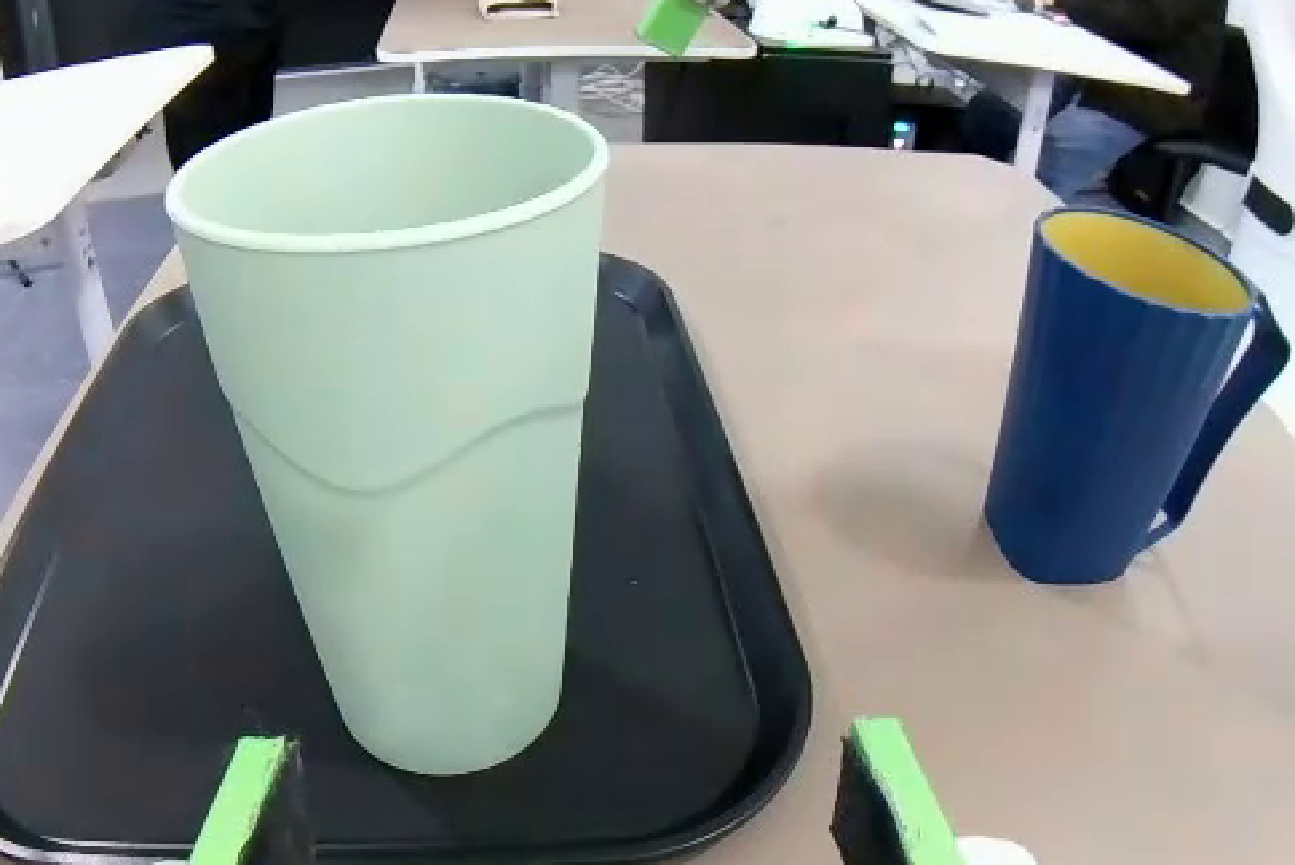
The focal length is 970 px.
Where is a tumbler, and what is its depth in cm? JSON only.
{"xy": [405, 416], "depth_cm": 17.4}
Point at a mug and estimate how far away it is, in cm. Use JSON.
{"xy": [1122, 400], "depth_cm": 26.1}
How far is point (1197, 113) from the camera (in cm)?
200.2
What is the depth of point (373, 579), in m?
0.205
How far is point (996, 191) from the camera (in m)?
0.628
